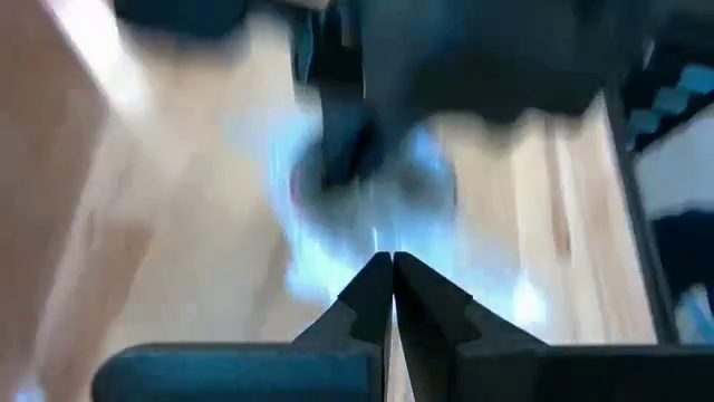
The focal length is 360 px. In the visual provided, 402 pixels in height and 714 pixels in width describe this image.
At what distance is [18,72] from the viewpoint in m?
0.241

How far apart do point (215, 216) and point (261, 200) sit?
0.036 m

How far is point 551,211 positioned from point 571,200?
0.028m

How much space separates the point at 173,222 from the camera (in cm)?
26.9

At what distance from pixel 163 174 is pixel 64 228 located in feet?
0.245

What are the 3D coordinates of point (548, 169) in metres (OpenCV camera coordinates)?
(0.183, -0.036, 0.350)

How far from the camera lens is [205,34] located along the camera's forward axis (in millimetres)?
131

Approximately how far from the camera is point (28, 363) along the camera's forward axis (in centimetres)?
21.7

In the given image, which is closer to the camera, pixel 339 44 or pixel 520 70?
pixel 520 70

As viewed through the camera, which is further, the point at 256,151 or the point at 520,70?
the point at 256,151

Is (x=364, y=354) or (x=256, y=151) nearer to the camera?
(x=364, y=354)

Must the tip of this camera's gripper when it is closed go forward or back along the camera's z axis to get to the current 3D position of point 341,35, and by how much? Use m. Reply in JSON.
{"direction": "forward", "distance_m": 0.035}

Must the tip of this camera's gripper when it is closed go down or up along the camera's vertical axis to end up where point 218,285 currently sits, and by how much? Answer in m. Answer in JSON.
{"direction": "down", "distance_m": 0.037}

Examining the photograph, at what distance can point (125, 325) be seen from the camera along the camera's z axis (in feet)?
0.767

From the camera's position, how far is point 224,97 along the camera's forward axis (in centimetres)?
32.8

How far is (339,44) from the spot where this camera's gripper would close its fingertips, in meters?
0.094

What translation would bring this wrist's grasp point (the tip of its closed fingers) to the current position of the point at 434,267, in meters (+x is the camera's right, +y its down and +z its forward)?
(0.049, 0.030, 0.176)

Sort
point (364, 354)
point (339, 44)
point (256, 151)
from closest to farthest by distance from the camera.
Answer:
point (364, 354), point (339, 44), point (256, 151)

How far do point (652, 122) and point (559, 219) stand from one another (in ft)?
1.305

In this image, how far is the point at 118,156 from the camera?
0.938 feet

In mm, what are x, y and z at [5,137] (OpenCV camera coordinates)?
(-241, -46, 243)

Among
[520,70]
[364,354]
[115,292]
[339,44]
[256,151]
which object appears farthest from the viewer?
[256,151]

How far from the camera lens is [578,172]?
355 millimetres

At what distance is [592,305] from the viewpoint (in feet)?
0.956

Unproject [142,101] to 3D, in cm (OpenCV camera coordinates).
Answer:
(-19.0, -9.1, 31.3)

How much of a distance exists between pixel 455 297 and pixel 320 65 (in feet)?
0.382

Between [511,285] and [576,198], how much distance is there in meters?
0.120
